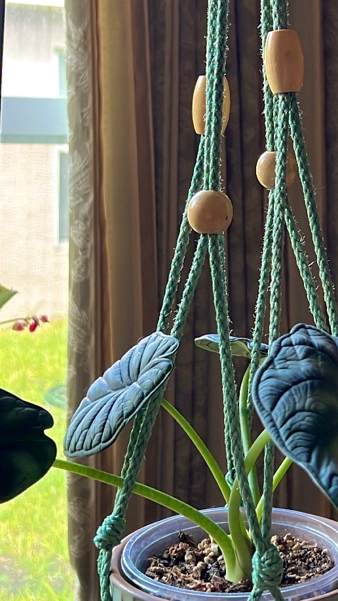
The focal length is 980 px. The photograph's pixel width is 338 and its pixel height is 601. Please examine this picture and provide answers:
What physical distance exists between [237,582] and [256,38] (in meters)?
1.27

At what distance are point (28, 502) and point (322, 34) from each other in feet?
3.42

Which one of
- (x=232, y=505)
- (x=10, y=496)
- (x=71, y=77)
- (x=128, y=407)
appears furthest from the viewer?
(x=71, y=77)

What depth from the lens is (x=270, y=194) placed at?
659 millimetres

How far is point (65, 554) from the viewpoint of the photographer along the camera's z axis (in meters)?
1.93

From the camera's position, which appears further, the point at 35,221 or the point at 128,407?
the point at 35,221

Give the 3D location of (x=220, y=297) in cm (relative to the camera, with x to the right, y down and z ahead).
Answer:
(3, 0, 57)

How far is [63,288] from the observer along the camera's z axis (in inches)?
74.6

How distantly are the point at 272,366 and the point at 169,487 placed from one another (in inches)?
51.6

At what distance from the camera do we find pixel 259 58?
1.69 meters

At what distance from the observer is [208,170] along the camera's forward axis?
602mm

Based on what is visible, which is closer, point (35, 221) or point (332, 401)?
point (332, 401)

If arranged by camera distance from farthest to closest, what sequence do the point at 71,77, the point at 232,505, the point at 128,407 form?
the point at 71,77, the point at 232,505, the point at 128,407

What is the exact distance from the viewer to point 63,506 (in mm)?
1911

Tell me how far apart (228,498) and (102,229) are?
42.9 inches

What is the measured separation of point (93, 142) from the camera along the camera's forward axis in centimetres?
164

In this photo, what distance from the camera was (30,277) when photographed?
1.87 meters

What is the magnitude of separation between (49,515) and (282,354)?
4.90ft

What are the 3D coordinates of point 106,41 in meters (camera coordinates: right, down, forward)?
(-0.10, -0.43, 1.61)

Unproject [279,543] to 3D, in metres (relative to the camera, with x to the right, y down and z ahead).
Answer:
(0.07, 0.16, 0.67)

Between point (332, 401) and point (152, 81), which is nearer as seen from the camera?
point (332, 401)

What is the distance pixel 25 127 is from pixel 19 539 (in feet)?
2.50

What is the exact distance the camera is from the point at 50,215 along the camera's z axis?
1.87m
